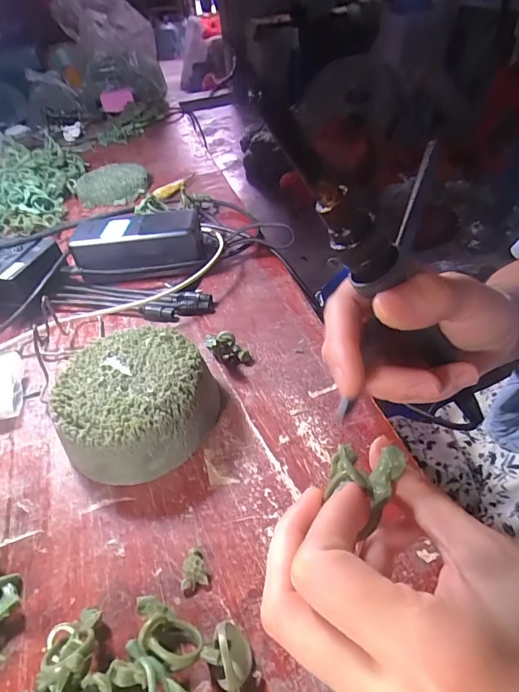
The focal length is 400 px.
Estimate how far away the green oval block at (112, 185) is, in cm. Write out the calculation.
Edge pixels: (75, 188), (151, 181)
Actual span ≈ 11.4 cm
Span in pixels = √((151 - 75)² + (188 - 181)²) = 76 px
Distance = focal length · actual span / span in pixels = 400 · 11.4 / 76 = 60.0 cm
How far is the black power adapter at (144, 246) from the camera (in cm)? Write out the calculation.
Edge pixels: (70, 254), (203, 238)
Actual span ≈ 14.4 cm
Span in pixels = √((203 - 70)² + (254 - 238)²) = 134 px
Distance = focal length · actual span / span in pixels = 400 · 14.4 / 134 = 43.0 cm
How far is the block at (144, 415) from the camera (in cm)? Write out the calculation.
Edge pixels: (48, 405), (221, 405)
Actual span ≈ 12.0 cm
Span in pixels = 221 - 48 = 173 px
Distance = focal length · actual span / span in pixels = 400 · 12.0 / 173 = 27.7 cm
